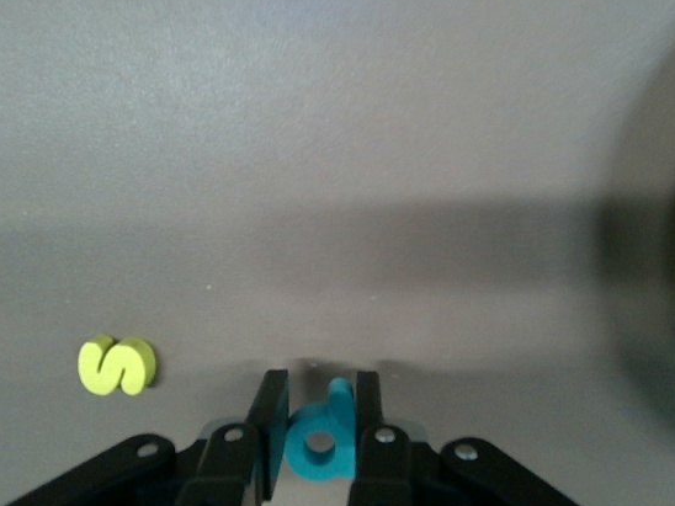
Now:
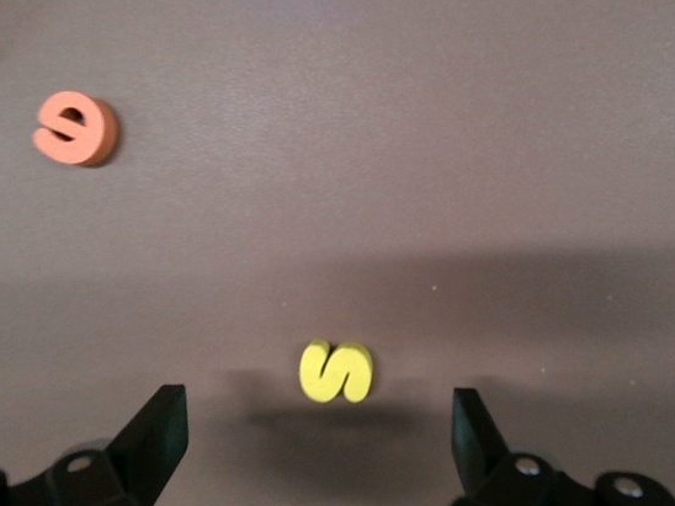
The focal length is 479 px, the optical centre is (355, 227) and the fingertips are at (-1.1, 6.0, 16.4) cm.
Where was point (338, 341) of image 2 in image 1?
[121, 336]
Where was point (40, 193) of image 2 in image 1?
out of view
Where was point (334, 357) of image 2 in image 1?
[110, 353]
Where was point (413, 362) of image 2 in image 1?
[193, 355]
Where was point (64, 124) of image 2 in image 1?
out of view
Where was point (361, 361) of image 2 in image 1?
[136, 357]
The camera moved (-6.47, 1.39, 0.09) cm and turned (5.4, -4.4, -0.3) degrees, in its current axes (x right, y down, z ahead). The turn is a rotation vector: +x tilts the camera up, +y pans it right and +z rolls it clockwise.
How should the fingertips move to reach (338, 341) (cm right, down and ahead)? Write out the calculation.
Same point in image 1: (121, 336)
Lens distortion: small
Without the rotation = (121, 336) rotated by (-5.4, 4.4, 0.3) degrees = (159, 379)
Parallax in x = 159 − 338 = -179 px
Pixels from centre = 159 − 355 = -196 px
Depth = (focal length × move right − pixels from centre × move ahead) / parallax = (479 × (-6.47) − (-196) × 0.09) / (-179) = (-3099.13 − (-17.64)) / (-179) = -3081.49 / (-179) = 17.2 cm
Right of the camera = (x − centre x) × depth / focal length = (338 − 355) × 17.2 / 479 = -0.6 cm
Down from the camera = (y − centre y) × depth / focal length = (341 − 227) × 17.2 / 479 = 4.1 cm
From the fingertips = (right, down, depth) − fingertips = (-0.6, 4.1, 17.2) − (-1.1, 6.0, 16.4) = (0.5, -1.9, 0.8) cm
Between the fingers? maybe
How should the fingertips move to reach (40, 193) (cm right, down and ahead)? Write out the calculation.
Same point in image 1: out of view, so can't triangulate
Depth ≈ 17.8 cm
Right of the camera ≈ -11.9 cm
Down from the camera ≈ -1.3 cm
From the fingertips = (right, down, depth) − fingertips = (-11.9, -1.3, 17.8) − (-1.1, 6.0, 16.4) = (-10.8, -7.3, 1.4) cm
Between the fingers? no
